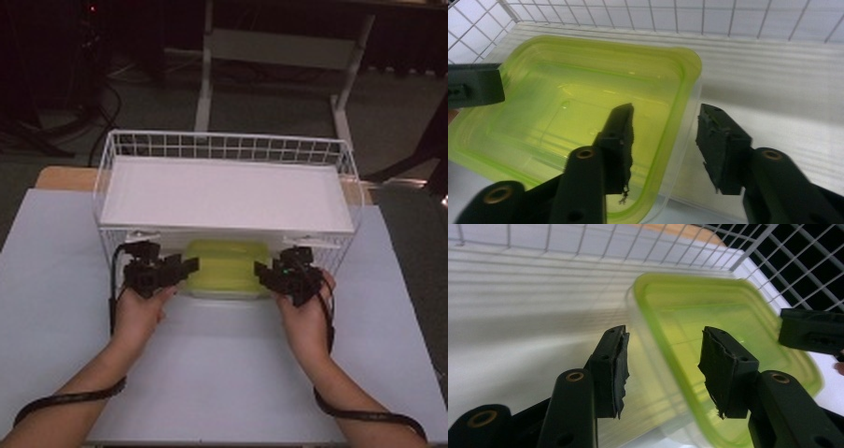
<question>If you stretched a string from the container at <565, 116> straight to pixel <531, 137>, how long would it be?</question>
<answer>approximately 35 millimeters</answer>
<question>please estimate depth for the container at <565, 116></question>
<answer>approximately 186 millimeters</answer>
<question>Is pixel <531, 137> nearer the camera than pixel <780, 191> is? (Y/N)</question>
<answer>N</answer>
